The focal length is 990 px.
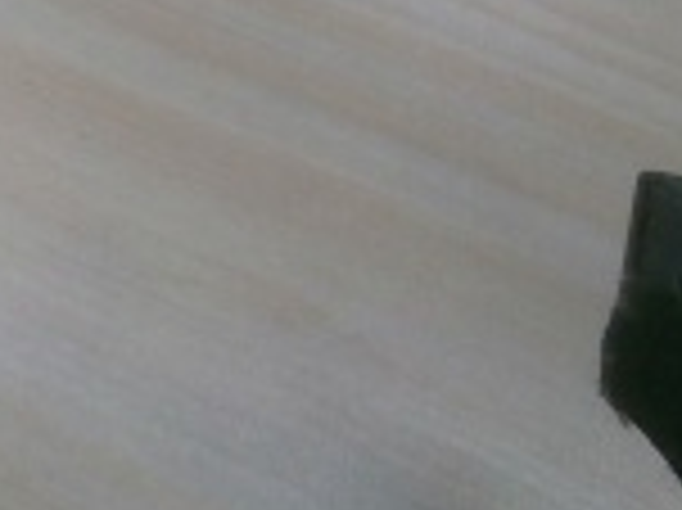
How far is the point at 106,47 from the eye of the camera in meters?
0.170

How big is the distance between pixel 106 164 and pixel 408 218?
0.050 meters

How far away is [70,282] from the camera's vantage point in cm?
14.9

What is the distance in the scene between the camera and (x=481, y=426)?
0.149 metres

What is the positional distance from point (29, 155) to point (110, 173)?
0.047ft

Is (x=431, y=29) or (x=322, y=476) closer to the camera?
(x=322, y=476)

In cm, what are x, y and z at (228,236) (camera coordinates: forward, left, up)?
(15.6, 1.8, 0.3)

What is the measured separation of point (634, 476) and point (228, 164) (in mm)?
75

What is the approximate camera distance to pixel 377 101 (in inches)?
6.80

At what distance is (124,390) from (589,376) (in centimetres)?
6.8

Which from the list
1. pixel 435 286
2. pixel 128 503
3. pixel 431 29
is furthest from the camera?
pixel 431 29

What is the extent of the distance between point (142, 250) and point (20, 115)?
0.111 ft

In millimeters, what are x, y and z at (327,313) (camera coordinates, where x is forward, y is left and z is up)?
(153, 3, -9)

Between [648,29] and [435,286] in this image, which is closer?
[435,286]

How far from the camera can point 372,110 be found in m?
0.171

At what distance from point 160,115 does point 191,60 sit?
1.3 centimetres

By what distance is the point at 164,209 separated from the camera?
6.18 inches

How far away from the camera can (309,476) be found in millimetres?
141

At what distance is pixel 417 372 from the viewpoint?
151 millimetres

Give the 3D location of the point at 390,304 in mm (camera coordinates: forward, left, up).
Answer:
(155, -7, -7)

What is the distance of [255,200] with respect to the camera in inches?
6.31

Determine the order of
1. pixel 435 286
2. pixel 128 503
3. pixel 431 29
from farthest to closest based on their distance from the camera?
pixel 431 29
pixel 435 286
pixel 128 503
